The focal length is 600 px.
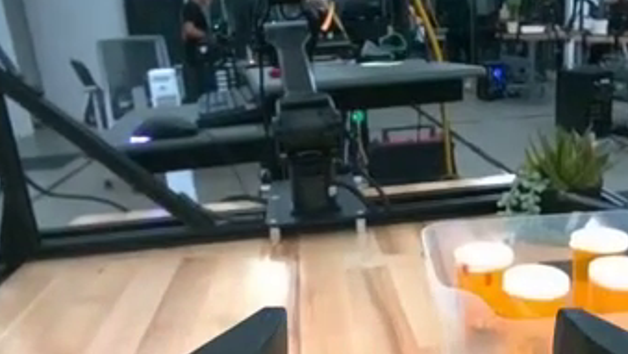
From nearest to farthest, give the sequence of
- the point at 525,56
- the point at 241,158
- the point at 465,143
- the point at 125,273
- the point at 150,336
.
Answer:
the point at 150,336, the point at 125,273, the point at 241,158, the point at 465,143, the point at 525,56

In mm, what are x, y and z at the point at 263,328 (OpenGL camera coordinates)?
(-8, -24, -94)

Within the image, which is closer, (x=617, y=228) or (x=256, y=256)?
(x=617, y=228)

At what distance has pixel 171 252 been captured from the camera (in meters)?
0.740

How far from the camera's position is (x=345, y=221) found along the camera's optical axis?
2.463 ft

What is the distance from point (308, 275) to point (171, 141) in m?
0.598

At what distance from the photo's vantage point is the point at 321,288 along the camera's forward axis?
593mm

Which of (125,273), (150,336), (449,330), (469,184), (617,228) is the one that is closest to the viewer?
(449,330)

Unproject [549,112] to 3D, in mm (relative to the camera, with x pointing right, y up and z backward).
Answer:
(1927, 530, -4828)

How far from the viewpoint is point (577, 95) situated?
4.368m

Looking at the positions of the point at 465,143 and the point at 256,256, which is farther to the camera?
the point at 465,143

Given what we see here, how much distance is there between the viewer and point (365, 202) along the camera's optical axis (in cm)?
77.1

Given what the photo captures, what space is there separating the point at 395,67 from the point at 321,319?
0.924 m

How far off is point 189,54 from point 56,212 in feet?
11.012

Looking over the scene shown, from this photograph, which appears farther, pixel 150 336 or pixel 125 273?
pixel 125 273

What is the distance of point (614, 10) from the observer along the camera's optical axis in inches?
169.64

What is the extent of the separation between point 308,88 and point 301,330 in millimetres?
345

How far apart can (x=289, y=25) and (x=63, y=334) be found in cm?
43.1

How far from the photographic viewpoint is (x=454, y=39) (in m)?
4.896

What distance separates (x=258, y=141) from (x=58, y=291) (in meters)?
0.561

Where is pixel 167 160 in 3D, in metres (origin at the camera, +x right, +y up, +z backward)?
(-0.263, 0.028, -1.141)

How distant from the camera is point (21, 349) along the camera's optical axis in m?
0.539

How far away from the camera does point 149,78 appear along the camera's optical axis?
3.675 meters
